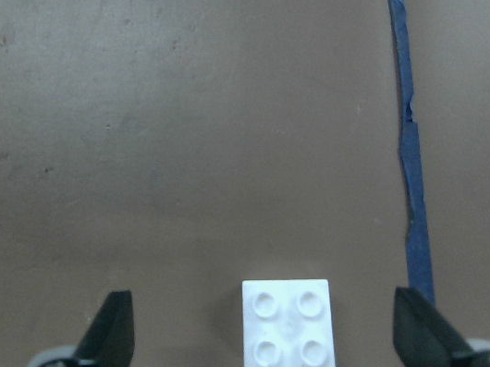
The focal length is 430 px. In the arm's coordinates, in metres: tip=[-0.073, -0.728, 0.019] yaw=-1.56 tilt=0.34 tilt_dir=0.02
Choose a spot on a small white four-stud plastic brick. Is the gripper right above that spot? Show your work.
Small white four-stud plastic brick: at (287, 321)
Where the gripper would land: (262, 302)
Error right in the image: about 0.009 m
Error up in the image: about -0.006 m
Image right, in the arm's axes = (cos(yaw), sin(yaw)) = (cos(-1.56), sin(-1.56)) = (0.011, -1.000)
Image up, in the arm's axes = (-sin(yaw), cos(yaw)) = (1.000, 0.011)
Move = error right * image right + error up * image up = 0.009 * (0.011, -1.000) + (-0.006) * (1.000, 0.011) = (-0.006, -0.009) m
Target = tip + move = (-0.073, -0.728) + (-0.006, -0.009) = (-0.079, -0.737) m
Distance to move = sqrt((-0.006)^2 + (-0.009)^2) = 0.011 m
Lined up (within 0.02 m)? 0.011 < 0.02, so yes
